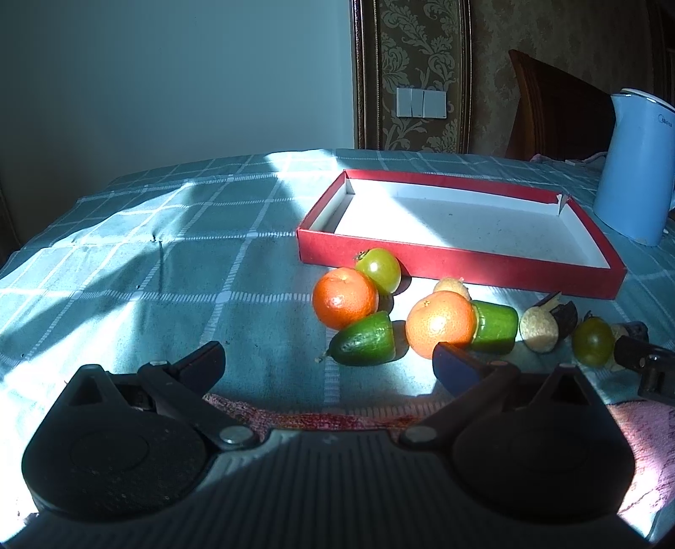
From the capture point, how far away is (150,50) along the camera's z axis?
61.3 centimetres

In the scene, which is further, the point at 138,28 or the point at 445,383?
the point at 138,28

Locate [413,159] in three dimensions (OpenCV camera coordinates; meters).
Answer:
(0.167, -0.211, 0.579)

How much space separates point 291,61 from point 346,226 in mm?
657

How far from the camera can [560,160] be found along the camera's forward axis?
0.95 m

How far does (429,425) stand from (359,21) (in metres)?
0.90

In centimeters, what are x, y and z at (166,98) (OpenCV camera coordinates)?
(-45.3, -46.8, 70.0)

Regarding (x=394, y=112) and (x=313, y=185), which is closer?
(x=313, y=185)

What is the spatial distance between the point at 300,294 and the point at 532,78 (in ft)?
3.89

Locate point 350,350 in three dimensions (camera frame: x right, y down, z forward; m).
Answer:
(0.012, 0.047, 0.173)

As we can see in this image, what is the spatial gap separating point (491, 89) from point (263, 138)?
82.0cm

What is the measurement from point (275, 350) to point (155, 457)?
0.15 metres

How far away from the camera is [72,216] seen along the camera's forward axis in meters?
0.45

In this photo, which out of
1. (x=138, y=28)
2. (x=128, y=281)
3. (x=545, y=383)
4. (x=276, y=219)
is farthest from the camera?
(x=138, y=28)

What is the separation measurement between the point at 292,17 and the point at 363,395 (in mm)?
899

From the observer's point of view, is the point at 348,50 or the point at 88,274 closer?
the point at 88,274

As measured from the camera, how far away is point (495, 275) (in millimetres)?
231

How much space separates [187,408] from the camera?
2.68 inches

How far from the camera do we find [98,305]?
23.4 centimetres

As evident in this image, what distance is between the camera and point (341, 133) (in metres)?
0.85

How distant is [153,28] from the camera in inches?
22.81

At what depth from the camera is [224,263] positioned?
0.942ft

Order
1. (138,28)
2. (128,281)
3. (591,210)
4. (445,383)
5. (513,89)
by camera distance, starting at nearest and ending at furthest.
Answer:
(445,383)
(128,281)
(591,210)
(138,28)
(513,89)
